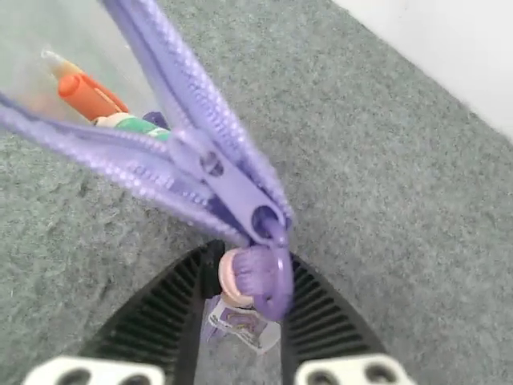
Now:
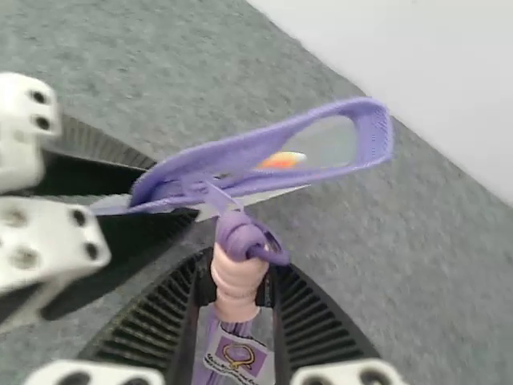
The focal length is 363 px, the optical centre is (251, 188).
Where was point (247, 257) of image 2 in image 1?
moved
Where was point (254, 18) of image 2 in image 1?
[475, 127]
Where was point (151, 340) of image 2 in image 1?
on the gripper
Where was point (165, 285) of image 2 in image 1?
on the gripper
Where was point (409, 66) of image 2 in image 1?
out of view
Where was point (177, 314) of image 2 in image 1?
on the gripper
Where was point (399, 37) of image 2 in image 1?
out of view
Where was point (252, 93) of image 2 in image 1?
[466, 226]
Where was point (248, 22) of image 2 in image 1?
[467, 131]
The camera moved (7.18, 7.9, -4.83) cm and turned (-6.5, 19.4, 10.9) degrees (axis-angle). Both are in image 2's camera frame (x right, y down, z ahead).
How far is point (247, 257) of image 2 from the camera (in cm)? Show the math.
Same point in image 1: it moved, so can't triangulate
Depth ~ 11.5 cm
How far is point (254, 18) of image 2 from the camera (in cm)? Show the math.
Same point in image 1: (475, 127)
Lens distortion: small
Corrected for the turn = (475, 127) rotated by (6.5, -19.4, -10.9) degrees = (317, 67)
Parallax in x = 317 - 254 = 63 px
Pixels from centre = 317 - 251 = 66 px
Depth = (focal length * move right - pixels from centre * move ahead) / parallax = (363 * 7.18 - 66 * (-4.83)) / 63 = (2606.34 - (-318.78)) / 63 = 2925.12 / 63 = 46.4 cm
